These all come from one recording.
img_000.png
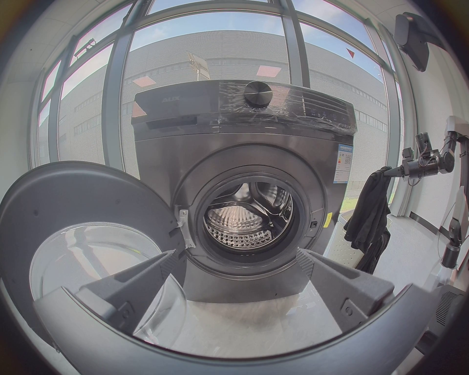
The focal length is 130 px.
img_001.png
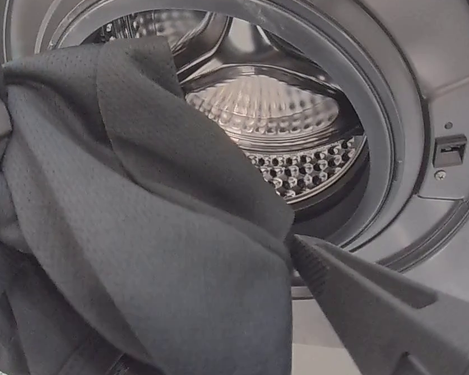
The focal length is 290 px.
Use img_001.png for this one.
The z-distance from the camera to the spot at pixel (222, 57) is 492mm.
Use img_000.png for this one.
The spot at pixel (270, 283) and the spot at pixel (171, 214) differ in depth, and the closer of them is the spot at pixel (171, 214).
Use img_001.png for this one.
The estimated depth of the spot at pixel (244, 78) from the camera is 521mm.
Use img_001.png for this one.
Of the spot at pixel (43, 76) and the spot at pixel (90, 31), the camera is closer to the spot at pixel (43, 76).
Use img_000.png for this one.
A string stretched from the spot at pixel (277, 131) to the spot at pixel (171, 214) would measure 303mm.
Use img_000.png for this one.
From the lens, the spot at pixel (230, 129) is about 256mm away.
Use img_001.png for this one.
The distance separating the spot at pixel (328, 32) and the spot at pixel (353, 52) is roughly 18mm.
